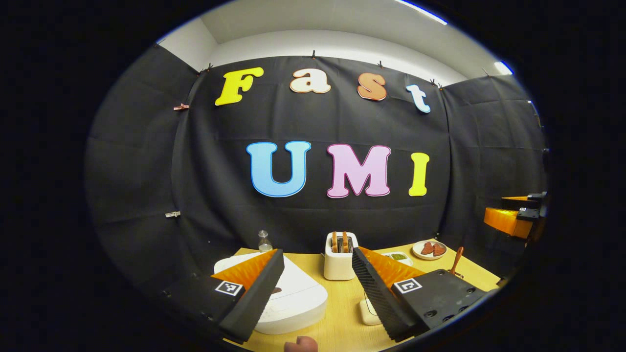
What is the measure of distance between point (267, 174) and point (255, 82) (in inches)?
26.12

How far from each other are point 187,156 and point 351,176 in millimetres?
982

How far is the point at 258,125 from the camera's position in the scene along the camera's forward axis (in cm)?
76.5

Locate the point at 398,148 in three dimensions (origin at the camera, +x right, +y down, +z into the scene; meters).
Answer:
(0.492, -0.203, 0.800)

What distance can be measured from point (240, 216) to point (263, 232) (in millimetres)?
233

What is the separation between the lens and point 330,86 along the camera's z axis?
779 mm

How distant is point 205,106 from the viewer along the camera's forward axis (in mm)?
715

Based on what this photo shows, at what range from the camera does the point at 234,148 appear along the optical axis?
2.491 ft

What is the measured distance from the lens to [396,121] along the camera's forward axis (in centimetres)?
79.1

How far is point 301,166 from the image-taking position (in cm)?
79.2

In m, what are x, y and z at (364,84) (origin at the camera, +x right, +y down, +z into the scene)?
(0.316, -0.666, 0.770)

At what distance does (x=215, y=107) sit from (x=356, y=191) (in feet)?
3.302

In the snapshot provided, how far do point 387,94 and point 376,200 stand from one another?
75.8cm

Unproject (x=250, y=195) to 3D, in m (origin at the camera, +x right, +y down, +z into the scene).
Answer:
(-0.333, 0.097, 0.776)

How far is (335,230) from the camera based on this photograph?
0.812 m

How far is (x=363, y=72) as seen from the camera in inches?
30.06

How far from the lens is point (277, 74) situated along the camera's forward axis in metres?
0.751

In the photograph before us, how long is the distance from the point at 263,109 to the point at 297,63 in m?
0.463
